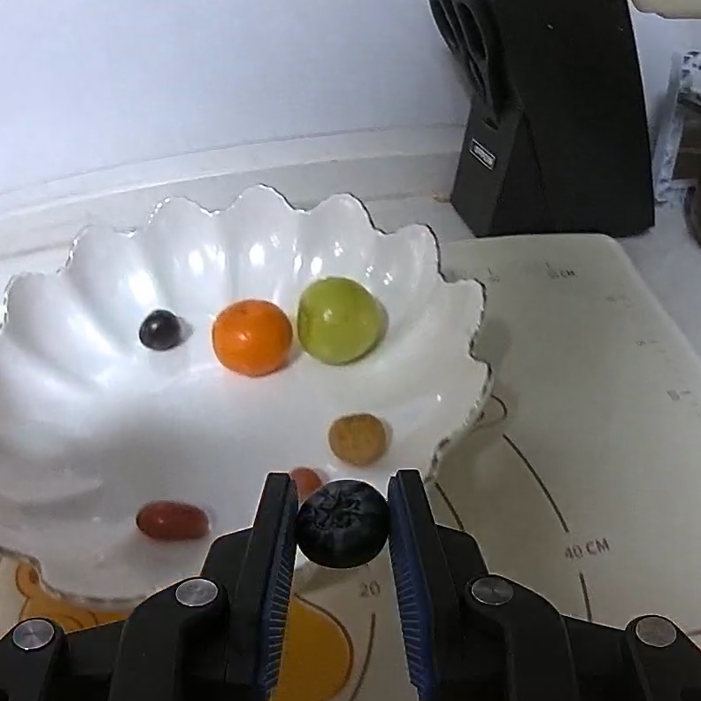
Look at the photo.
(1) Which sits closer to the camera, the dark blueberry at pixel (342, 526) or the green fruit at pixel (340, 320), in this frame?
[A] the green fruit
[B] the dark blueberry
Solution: B
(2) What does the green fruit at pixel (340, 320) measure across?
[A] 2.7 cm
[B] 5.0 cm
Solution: B
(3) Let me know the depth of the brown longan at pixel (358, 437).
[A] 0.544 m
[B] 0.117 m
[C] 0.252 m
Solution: C
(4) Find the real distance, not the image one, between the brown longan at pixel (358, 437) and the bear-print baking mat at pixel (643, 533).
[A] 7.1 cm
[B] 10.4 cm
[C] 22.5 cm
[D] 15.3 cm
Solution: D
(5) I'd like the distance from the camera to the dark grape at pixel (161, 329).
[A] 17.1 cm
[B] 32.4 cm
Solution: B
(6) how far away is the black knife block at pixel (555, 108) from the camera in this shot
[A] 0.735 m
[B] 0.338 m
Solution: B
